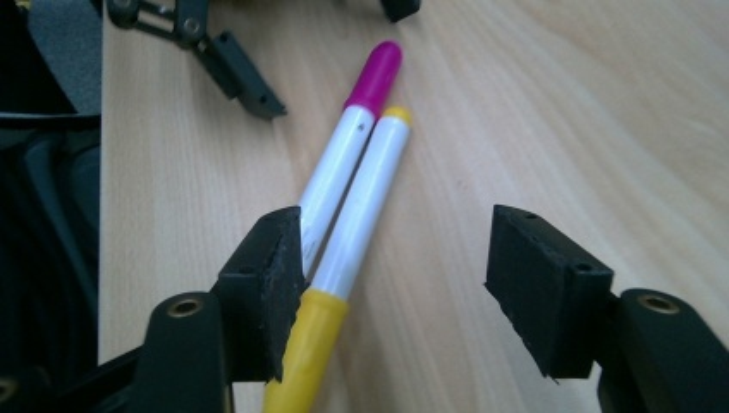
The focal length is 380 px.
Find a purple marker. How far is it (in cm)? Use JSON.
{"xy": [322, 195], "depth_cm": 14.5}
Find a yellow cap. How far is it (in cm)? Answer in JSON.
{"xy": [398, 112], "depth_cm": 16.3}
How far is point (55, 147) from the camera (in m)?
0.23
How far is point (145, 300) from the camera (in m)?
0.14
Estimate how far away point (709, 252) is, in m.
0.15
